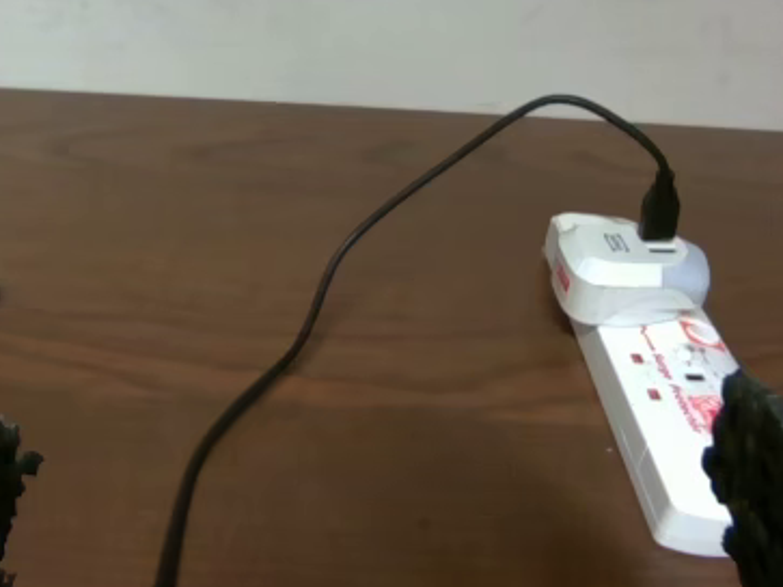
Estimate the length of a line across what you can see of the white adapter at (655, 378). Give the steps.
Real span ≈ 6.0 cm
Edge pixels: (603, 400), (725, 351)
Span in the image = √((725 - 603)² + (400 - 351)²) = 131 px
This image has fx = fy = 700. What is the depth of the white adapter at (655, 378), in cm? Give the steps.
Distance from the camera = focal length · real span / span in the image = 700 · 6.0 / 131 = 32.1 cm
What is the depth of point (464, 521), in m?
0.269
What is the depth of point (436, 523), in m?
0.268
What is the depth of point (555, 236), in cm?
36.3
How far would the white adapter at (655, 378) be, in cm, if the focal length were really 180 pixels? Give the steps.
Distance from the camera = focal length · real span / span in the image = 180 · 6.0 / 131 = 8.2 cm
